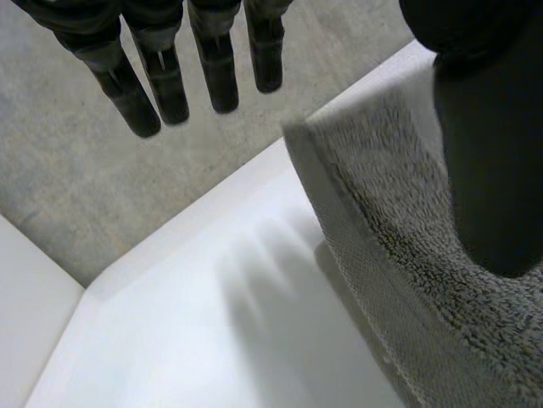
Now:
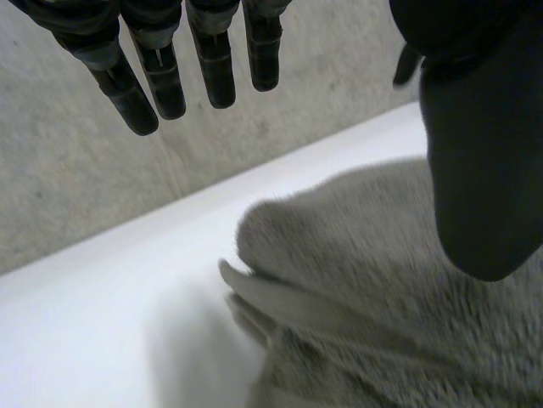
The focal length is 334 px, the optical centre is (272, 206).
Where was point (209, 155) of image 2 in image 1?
[370, 31]
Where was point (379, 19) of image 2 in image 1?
out of view
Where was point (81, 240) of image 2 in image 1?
[263, 148]
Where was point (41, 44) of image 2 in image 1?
out of view
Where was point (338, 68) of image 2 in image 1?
out of view
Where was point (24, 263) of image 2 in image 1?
[220, 179]
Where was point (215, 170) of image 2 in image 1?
[377, 47]
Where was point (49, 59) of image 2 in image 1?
out of view
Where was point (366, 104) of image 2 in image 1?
out of view
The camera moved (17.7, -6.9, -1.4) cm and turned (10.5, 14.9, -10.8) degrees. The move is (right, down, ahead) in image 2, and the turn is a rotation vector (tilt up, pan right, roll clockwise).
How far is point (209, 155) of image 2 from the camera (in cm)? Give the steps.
In image 1: (370, 31)
Lens distortion: small
With the camera's turn undone = (370, 31) rotated by (-10.5, -14.9, 10.8) degrees = (299, 120)
Shift in x = 299 − 209 = 90 px
Pixels from centre = 299 − 272 = 27 px
Depth = (focal length × move right − pixels from centre × move ahead) / shift = (334 × 17.7 − 27 × (-1.4)) / 90 = (5911.8 − (-37.8)) / 90 = 5949.6 / 90 = 66.1 cm
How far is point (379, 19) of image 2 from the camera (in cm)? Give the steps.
In image 1: out of view, so can't triangulate
Depth by eye ≈ 78.7 cm
